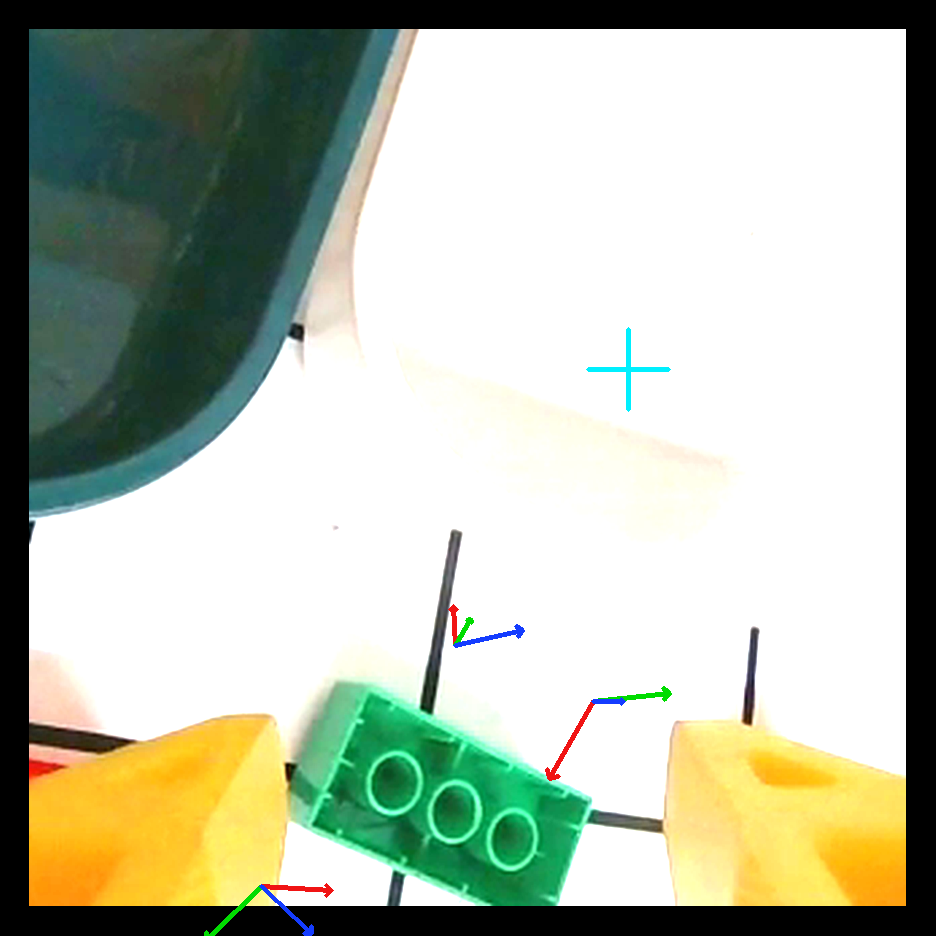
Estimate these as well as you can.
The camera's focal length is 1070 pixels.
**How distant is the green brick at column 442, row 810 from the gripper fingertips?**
About 155 mm.

